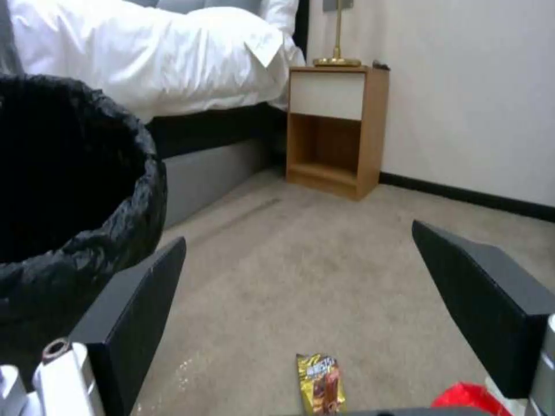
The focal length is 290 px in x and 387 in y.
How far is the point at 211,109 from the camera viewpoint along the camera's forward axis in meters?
1.09

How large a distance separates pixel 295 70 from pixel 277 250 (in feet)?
2.37

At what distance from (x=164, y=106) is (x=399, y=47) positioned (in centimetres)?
111.3

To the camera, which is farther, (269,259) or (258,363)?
(269,259)

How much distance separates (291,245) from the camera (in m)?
0.94

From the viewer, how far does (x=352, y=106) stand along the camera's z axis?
1.22 m

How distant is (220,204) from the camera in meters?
1.22

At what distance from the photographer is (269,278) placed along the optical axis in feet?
2.57

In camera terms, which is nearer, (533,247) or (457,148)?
(533,247)

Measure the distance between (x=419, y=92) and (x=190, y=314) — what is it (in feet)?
4.17

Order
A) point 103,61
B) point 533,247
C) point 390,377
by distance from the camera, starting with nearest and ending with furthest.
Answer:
1. point 390,377
2. point 103,61
3. point 533,247

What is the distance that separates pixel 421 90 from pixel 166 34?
3.718ft

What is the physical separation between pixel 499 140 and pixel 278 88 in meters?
0.97

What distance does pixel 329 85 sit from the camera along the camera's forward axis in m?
1.26

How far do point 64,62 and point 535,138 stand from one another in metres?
1.61

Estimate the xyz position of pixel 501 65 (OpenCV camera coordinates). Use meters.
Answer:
(0.922, -0.432, 1.159)

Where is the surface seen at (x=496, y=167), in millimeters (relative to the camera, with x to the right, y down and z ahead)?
(957, -123, 1229)

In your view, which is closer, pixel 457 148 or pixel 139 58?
pixel 139 58

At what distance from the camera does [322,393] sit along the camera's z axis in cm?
47.8

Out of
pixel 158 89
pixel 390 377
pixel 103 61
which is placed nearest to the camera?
pixel 390 377

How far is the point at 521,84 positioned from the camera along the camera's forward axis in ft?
3.72

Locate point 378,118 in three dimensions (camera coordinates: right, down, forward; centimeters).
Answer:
(49.1, -31.4, 137.2)

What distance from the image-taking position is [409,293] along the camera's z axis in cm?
74.5
